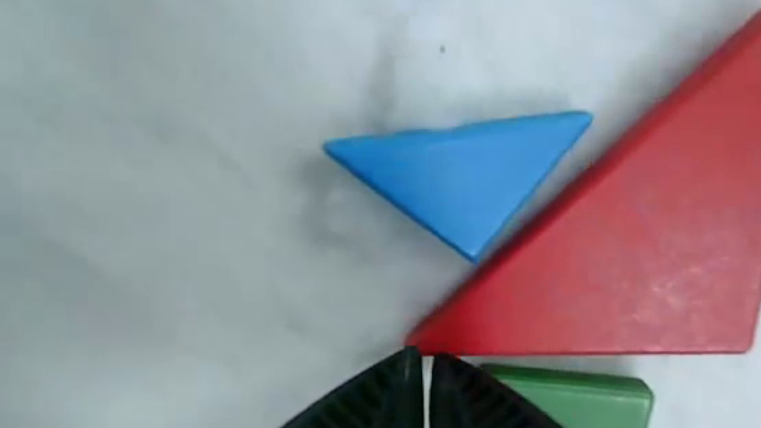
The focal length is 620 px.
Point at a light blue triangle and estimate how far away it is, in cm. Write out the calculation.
Pixel: (461, 180)
Endpoints: (457, 127), (473, 259)
Size in pixels = √((473 - 457)² + (259 - 127)²) = 133 px
Physical size ≈ 2.4 cm
Depth = focal length × physical size / size in pixels = 620 × 2.4 / 133 = 11.2 cm
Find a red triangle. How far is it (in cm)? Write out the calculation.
Pixel: (645, 259)
Endpoints: (606, 153), (756, 317)
Size in pixels = √((756 - 606)² + (317 - 153)²) = 222 px
Physical size ≈ 4.4 cm
Depth = focal length × physical size / size in pixels = 620 × 4.4 / 222 = 12.3 cm
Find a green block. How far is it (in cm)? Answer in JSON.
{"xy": [605, 409], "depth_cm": 12.8}
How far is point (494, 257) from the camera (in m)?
0.12
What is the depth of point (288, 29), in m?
0.11
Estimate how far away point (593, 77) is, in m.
0.12
